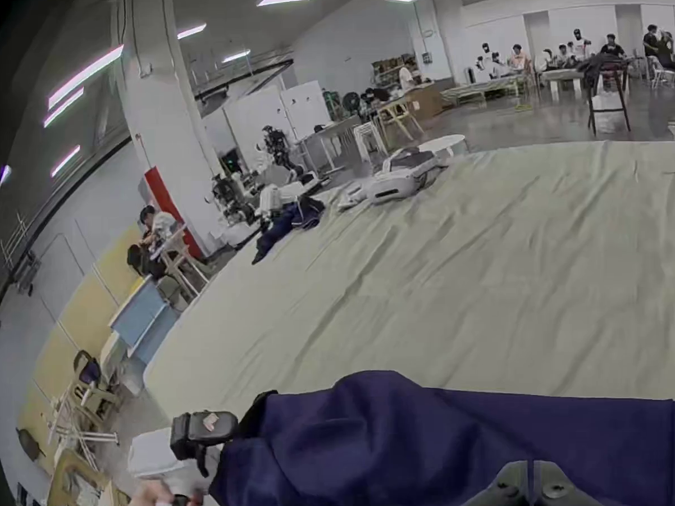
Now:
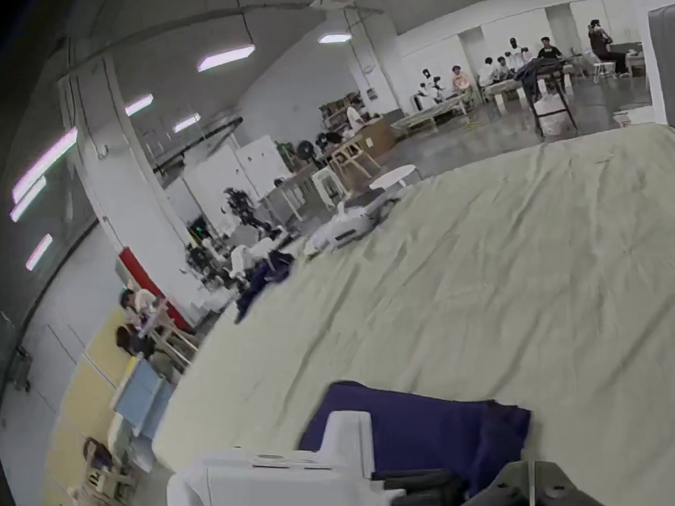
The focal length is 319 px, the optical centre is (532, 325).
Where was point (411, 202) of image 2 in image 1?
[460, 173]
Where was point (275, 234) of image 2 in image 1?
[306, 179]
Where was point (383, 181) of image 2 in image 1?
[432, 145]
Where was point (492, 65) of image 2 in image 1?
[551, 51]
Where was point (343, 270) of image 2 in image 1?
[379, 230]
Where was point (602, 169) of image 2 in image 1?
[671, 182]
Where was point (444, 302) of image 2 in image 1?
[494, 289]
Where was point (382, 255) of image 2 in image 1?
[425, 223]
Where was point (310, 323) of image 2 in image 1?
[336, 280]
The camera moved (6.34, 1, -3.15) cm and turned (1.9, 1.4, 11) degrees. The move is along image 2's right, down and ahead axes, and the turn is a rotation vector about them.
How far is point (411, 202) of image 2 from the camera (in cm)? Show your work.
Match in image 1: (460, 173)
Lens distortion: too large to triangulate
Depth ~ 88.6 cm
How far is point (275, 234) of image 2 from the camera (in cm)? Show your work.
Match in image 1: (306, 179)
Lens distortion: too large to triangulate
Depth ~ 318.9 cm
